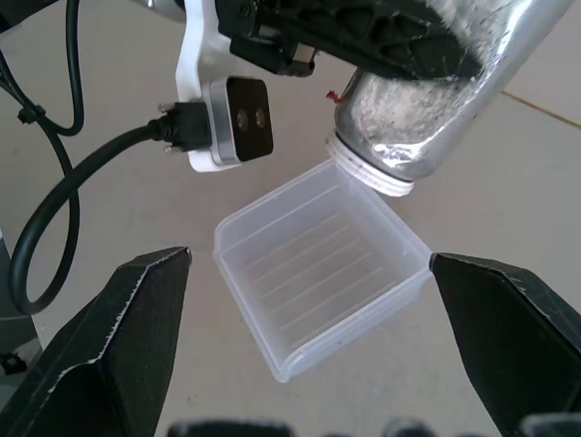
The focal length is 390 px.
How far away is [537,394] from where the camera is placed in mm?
68

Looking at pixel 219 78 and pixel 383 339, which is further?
pixel 383 339

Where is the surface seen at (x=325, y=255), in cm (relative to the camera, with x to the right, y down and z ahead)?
(2.4, 2.5, 26.7)

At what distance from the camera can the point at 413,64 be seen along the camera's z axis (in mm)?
131

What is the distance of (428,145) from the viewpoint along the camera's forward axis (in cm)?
15.3

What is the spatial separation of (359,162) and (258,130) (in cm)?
5.1

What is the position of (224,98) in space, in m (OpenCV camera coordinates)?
(-0.028, -0.051, 0.167)

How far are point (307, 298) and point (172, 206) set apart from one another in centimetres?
14.1

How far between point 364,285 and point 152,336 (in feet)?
0.625

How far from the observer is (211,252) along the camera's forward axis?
0.947 ft

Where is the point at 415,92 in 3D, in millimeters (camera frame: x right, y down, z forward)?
(45, -46, 144)

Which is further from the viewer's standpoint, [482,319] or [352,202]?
[352,202]

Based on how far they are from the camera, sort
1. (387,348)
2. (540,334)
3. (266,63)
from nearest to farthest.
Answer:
(540,334) < (266,63) < (387,348)

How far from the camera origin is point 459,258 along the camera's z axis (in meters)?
0.091

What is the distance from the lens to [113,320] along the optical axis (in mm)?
62

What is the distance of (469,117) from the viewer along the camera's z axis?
14.6cm

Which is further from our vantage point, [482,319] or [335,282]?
[335,282]

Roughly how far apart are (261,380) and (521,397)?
18.1cm

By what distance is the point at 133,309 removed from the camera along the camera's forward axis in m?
0.066

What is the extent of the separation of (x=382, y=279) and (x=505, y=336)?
17.5 cm

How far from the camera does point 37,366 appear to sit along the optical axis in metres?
0.056

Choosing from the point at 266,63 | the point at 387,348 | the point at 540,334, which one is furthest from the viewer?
the point at 387,348

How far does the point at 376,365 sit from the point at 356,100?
0.483 ft
